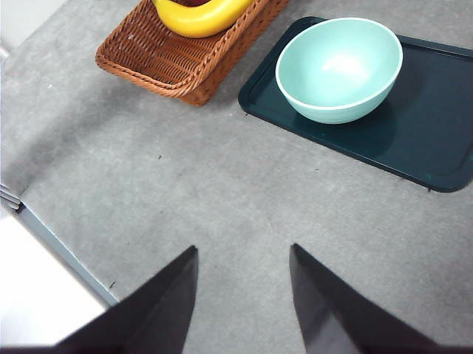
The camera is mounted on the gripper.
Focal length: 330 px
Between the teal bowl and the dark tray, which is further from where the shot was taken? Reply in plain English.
The teal bowl sits farther back.
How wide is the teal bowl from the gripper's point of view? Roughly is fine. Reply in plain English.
That'd be about 0.12 m.
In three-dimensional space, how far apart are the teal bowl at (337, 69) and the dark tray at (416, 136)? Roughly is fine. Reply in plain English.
Roughly 0.12 m in a straight line.
